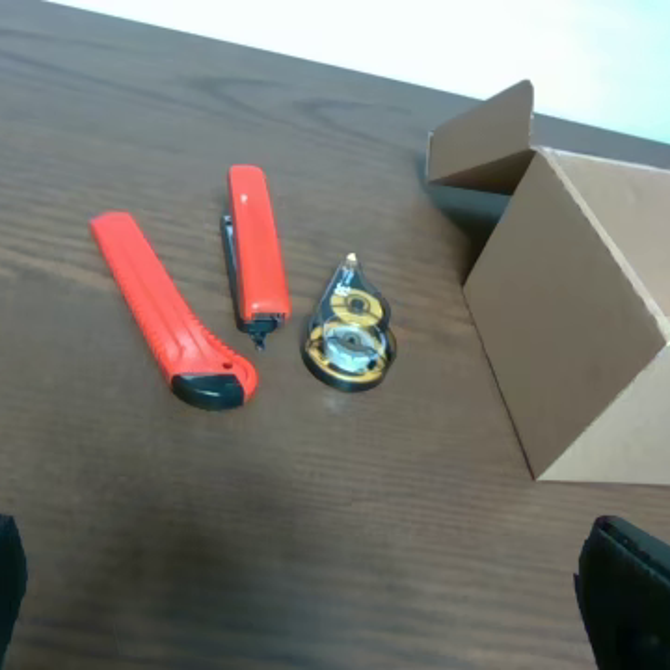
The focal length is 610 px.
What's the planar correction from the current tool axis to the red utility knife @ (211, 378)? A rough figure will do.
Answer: 4cm left / 6cm down.
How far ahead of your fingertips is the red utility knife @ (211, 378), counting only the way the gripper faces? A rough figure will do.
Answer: Around 16cm.
